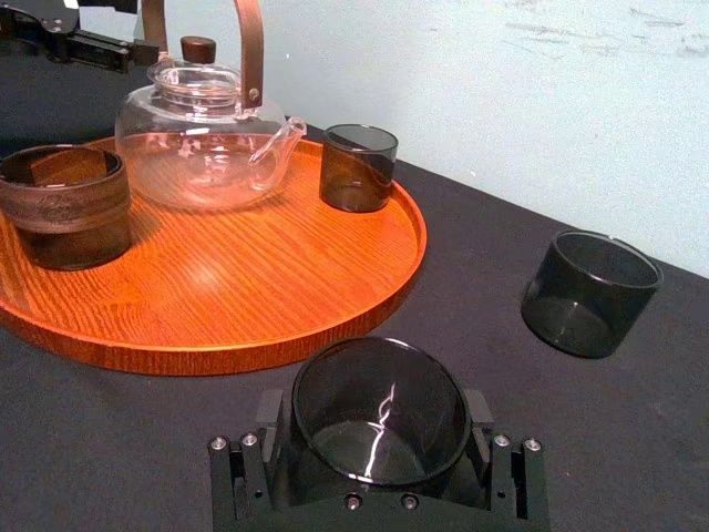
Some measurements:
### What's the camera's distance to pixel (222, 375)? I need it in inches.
9.1

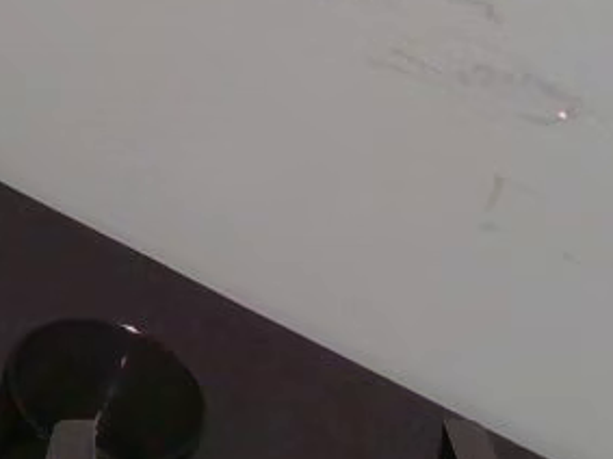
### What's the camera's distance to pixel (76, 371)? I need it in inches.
11.7

